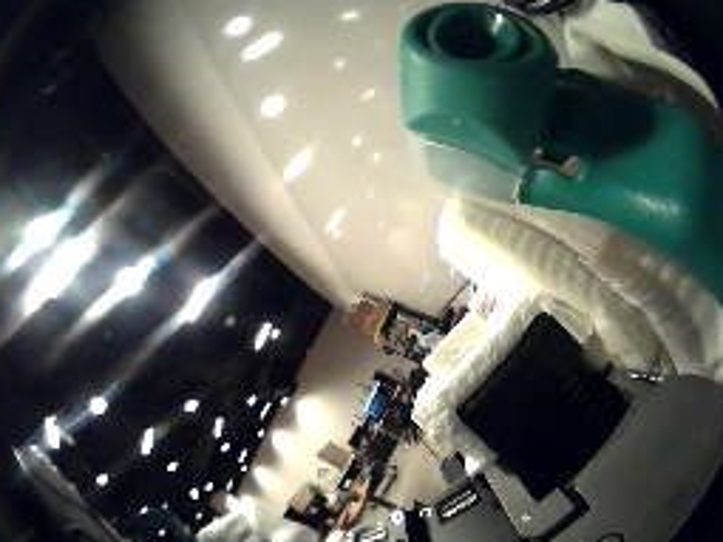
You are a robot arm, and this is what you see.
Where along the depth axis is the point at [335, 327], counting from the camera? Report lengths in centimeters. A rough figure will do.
624cm
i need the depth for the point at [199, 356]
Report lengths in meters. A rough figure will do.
3.18m
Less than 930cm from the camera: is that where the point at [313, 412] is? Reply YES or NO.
YES
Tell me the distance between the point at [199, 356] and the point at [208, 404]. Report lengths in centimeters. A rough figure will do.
127cm
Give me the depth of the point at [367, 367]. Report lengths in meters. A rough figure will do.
5.40m
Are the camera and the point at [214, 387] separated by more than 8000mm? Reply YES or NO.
NO
